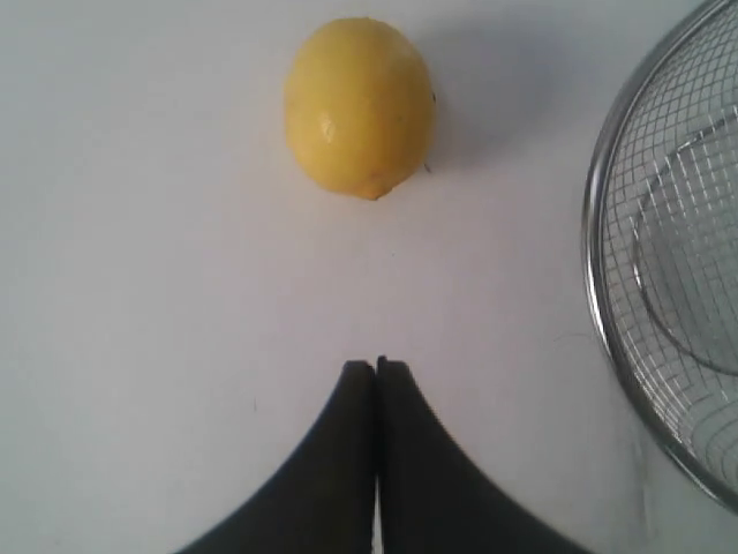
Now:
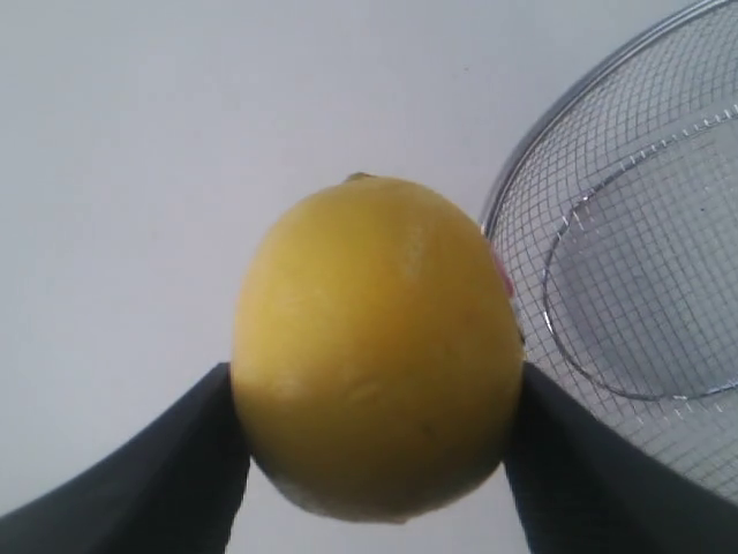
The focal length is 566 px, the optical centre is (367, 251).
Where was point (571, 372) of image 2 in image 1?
[654, 334]
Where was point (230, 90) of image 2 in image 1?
out of view
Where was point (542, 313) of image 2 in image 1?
[630, 264]
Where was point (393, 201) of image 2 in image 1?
moved
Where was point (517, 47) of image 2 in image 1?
out of view
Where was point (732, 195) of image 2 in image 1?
out of view
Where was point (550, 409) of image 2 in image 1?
on the gripper
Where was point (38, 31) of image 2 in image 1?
out of view
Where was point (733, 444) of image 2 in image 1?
out of view
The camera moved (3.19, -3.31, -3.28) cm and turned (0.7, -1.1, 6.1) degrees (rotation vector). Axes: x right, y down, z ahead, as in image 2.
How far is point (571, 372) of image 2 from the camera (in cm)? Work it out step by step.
Match in image 1: (654, 334)
Lens distortion: small
Without the rotation = (654, 334) rotated by (-0.7, 1.1, -6.1) degrees = (676, 310)
Disparity in x = 676 − 571 = 105 px
Pixels from centre = 676 − 367 = 309 px
Depth = (focal length × move right − pixels from centre × move ahead) ÷ disparity = (566 × 3.19 − 309 × (-3.28)) ÷ 105 = (1805.54 − (-1013.52)) ÷ 105 = 2819.06 ÷ 105 = 26.8 cm
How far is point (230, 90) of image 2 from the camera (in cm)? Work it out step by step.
Match in image 1: out of view, so can't triangulate
Estimated depth ≈ 29.2 cm
